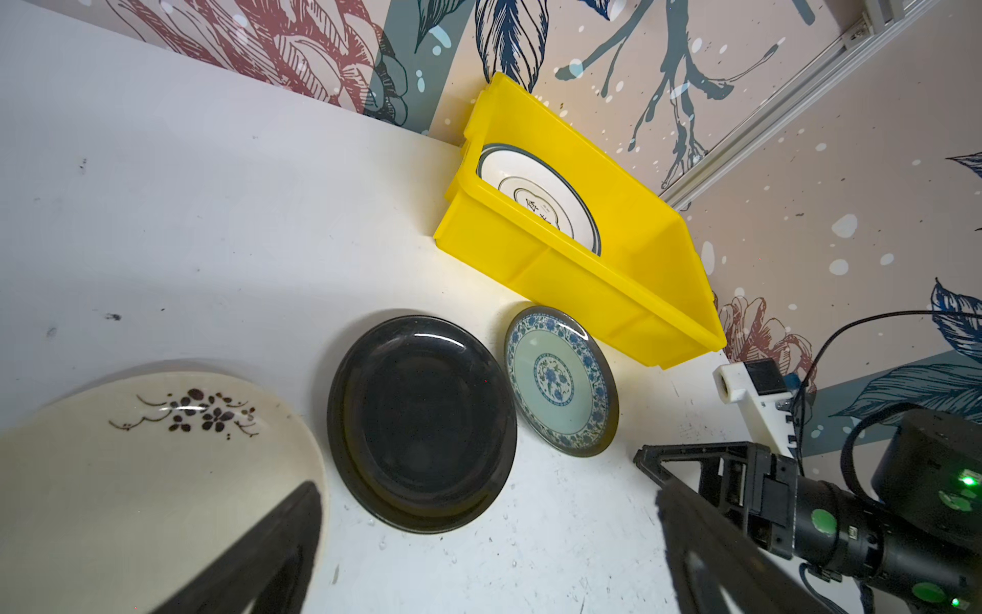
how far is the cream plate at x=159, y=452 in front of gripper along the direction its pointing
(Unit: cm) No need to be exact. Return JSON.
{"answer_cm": 7}

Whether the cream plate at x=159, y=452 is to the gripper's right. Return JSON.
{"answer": false}

